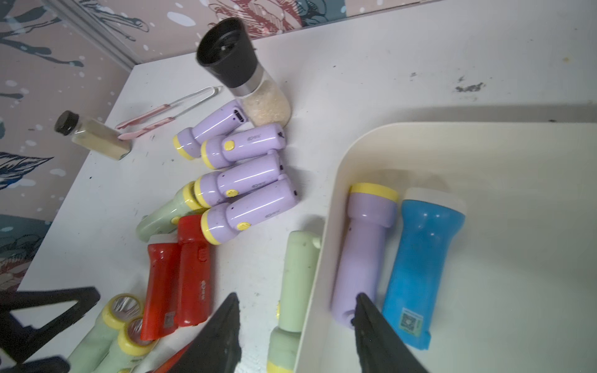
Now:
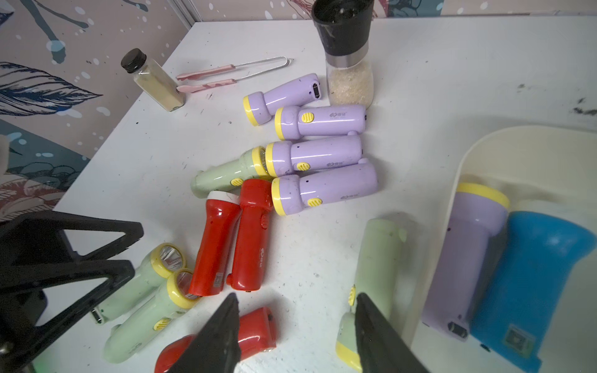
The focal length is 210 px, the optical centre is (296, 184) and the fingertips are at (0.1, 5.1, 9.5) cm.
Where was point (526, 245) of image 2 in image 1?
[410, 231]
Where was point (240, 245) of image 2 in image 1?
[182, 282]
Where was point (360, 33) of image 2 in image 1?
[246, 62]
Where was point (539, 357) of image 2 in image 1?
[429, 333]
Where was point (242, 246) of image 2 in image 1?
[184, 283]
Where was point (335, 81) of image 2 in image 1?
[246, 107]
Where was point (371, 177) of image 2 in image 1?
[286, 192]
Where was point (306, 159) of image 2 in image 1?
[231, 185]
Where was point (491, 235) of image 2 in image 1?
[384, 227]
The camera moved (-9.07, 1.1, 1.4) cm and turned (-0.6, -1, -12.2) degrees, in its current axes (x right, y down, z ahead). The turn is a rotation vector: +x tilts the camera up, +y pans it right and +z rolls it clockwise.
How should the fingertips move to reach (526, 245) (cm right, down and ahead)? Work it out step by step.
Match in image 1: (410, 231)
Lens distortion: small
Without the rotation = (410, 231) rotated by (0.6, 1, 12.2) degrees = (402, 253)
Parallax in x = 402 − 526 = -124 px
Pixels from centre = 402 − 296 = 106 px
Depth = (focal length × move right − pixels from centre × move ahead) / parallax = (210 × (-9.07) − 106 × 1.4) / (-124) = (-1904.7 − 148.4) / (-124) = -2053.1 / (-124) = 16.6 cm
Right of the camera ≈ 18.3 cm
Down from the camera ≈ 4.5 cm
Offset = (right, down, depth) − fingertips = (18.3, 4.5, 16.6) − (0.1, 5.1, 9.5) = (18.2, -0.6, 7.1) cm
If I closed now, would that point be between the fingertips? no
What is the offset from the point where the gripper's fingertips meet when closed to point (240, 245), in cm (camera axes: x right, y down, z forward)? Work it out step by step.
Match in image 1: (182, 282)
Lens distortion: small
Without the rotation = (182, 282) rotated by (0.6, 1, 12.2) degrees = (170, 253)
Parallax in x = 170 − 240 = -70 px
Pixels from centre = 170 − 296 = -126 px
Depth = (focal length × move right − pixels from centre × move ahead) / parallax = (210 × (-9.07) − (-126) × 1.4) / (-70) = (-1904.7 − (-176.4)) / (-70) = -1728.3 / (-70) = 24.7 cm
Right of the camera ≈ -6.6 cm
Down from the camera ≈ 6.7 cm
Offset = (right, down, depth) − fingertips = (-6.6, 6.7, 24.7) − (0.1, 5.1, 9.5) = (-6.7, 1.6, 15.2) cm
If I closed now, would that point be between the fingertips? no
